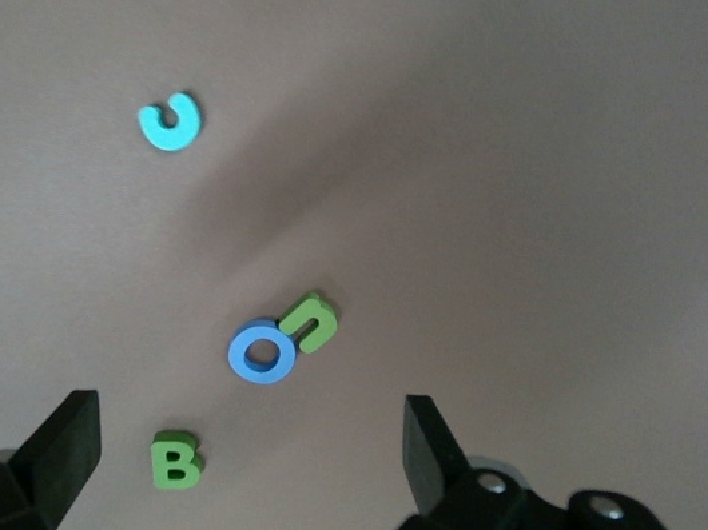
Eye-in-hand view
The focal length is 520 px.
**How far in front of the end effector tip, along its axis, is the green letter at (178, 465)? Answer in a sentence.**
Moving straight along its axis, the tool tip reaches the level of the green letter at (178, 465) after 10.5 cm.

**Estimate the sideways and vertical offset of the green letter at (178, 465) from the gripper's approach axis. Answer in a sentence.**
In the gripper's frame, pointing the fingers straight at the green letter at (178, 465) calls for a shift of 4.7 cm left and 7.6 cm down.

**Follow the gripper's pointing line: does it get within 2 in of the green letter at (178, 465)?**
nope

